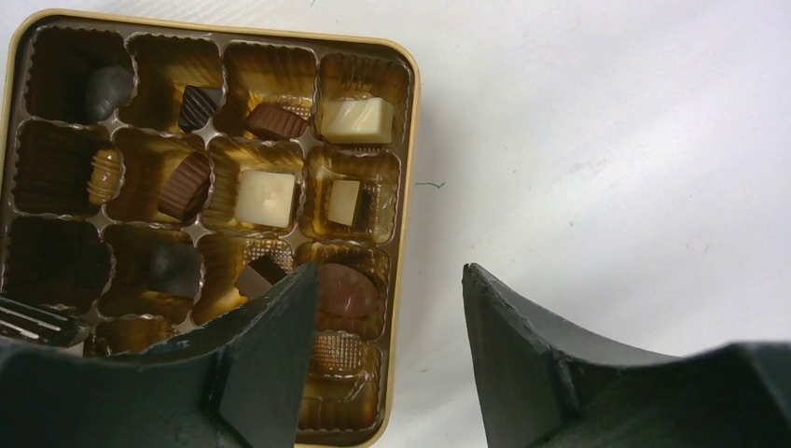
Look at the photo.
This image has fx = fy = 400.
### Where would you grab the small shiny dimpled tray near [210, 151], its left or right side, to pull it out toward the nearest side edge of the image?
left

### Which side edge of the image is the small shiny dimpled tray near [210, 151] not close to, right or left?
right

